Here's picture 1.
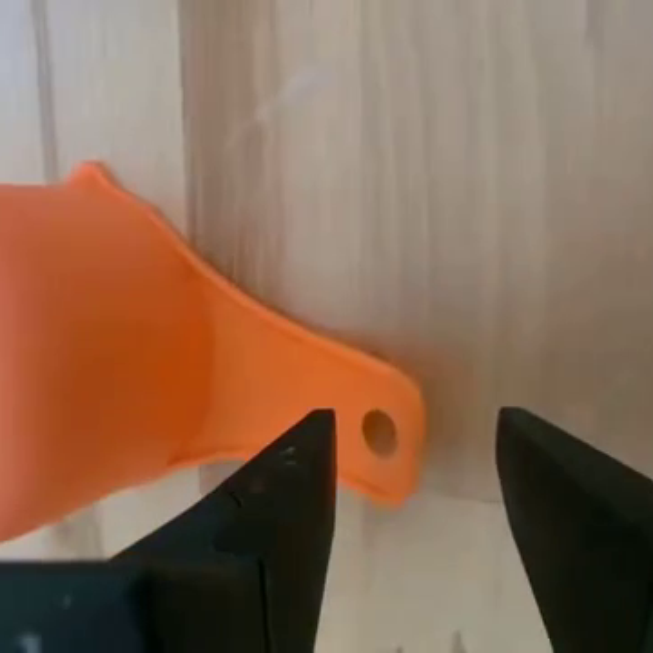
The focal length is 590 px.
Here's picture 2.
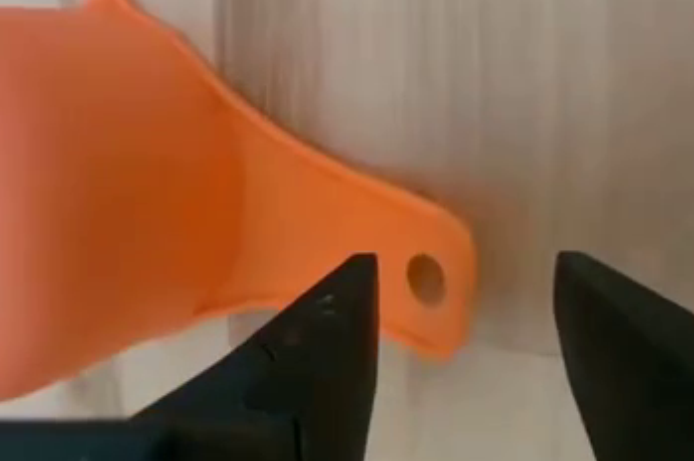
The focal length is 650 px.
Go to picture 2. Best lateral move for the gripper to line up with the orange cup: left.
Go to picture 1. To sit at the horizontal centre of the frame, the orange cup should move right.
